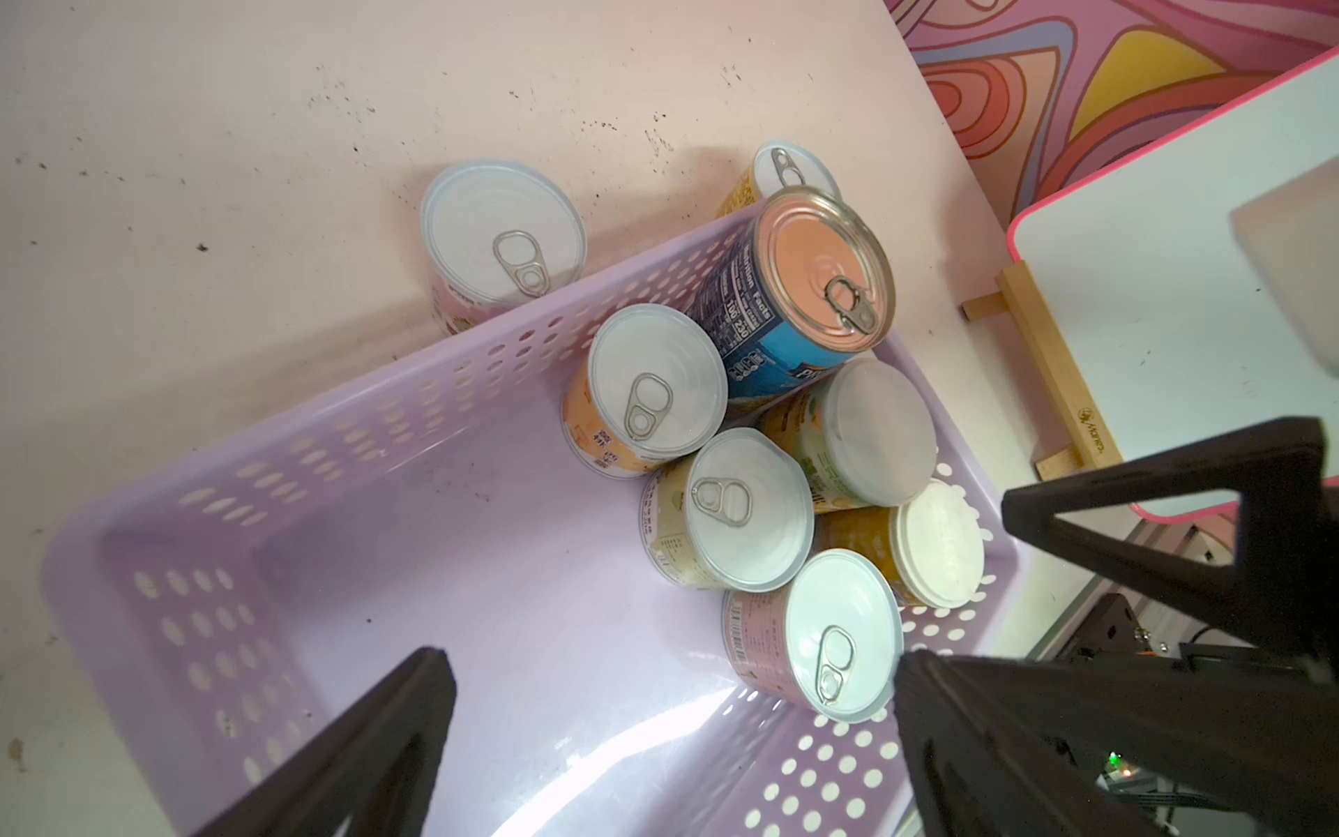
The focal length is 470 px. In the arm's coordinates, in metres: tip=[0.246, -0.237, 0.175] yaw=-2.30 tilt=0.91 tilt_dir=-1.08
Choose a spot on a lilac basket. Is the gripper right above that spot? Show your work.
Lilac basket: pixel (346, 448)
Where the gripper would land: (542, 631)
Error right in the image ≈ -0.088 m
Error up in the image ≈ 0.066 m
Image right, in the arm's axes = (cos(yaw), sin(yaw)) = (cos(-2.30), sin(-2.30)) = (-0.666, -0.746)
Image up, in the arm's axes = (-sin(yaw), cos(yaw)) = (0.746, -0.666)
Move = error right × image right + error up × image up = -0.088 × (-0.666, -0.746) + 0.066 × (0.746, -0.666) = (0.108, 0.022) m
Target = tip + move = (0.246, -0.237) + (0.108, 0.022) = (0.354, -0.215) m
Length of the move = √(0.108² + 0.022²) = 0.110 m
Lined up (within 0.02 m)? 0.110 ≥ 0.02, so no
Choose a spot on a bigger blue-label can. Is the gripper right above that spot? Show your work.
Bigger blue-label can: pixel (789, 312)
Where the gripper would land: (542, 631)
Error right in the image ≈ 0.080 m
Error up in the image ≈ 0.128 m
Image right, in the arm's axes = (cos(yaw), sin(yaw)) = (cos(-2.30), sin(-2.30)) = (-0.666, -0.746)
Image up, in the arm's axes = (-sin(yaw), cos(yaw)) = (0.746, -0.666)
Move = error right × image right + error up × image up = 0.080 × (-0.666, -0.746) + 0.128 × (0.746, -0.666) = (0.042, -0.145) m
Target = tip + move = (0.246, -0.237) + (0.042, -0.145) = (0.288, -0.382) m
Length of the move = √(0.042² + (-0.145)²) = 0.151 m
Lined up (within 0.02 m)? 0.151 ≥ 0.02, so no
